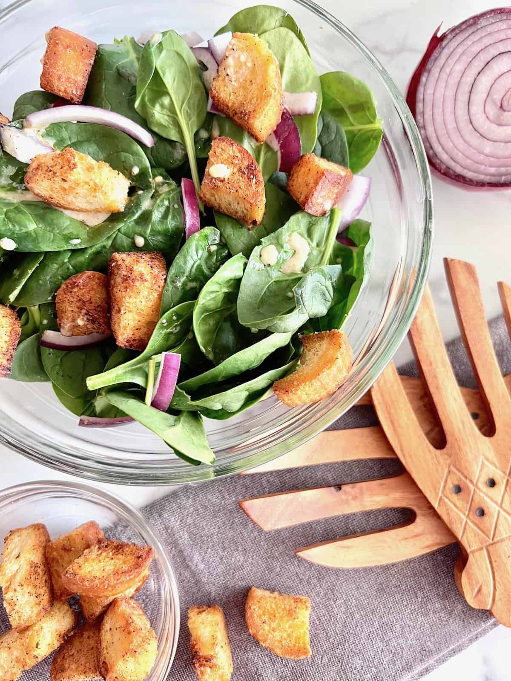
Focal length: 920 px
Operator: How wide does the golden crouton at (x=248, y=85) measure? Round it.
Robot: 0.03 m
Operator: Estimate the actual length of the golden crouton at (x=248, y=85).
[1] 0.07 m [2] 0.04 m [3] 0.02 m [4] 0.03 m
Robot: 2
Operator: How far away does the spinach leaf at (x=354, y=115) sit from the point where this was shot?
[1] 0.16 m [2] 0.10 m [3] 0.40 m [4] 0.25 m
Robot: 3
Operator: At what distance from the camera does the golden crouton at (x=248, y=85) appear?
[1] 0.37 m [2] 0.20 m
Robot: 1
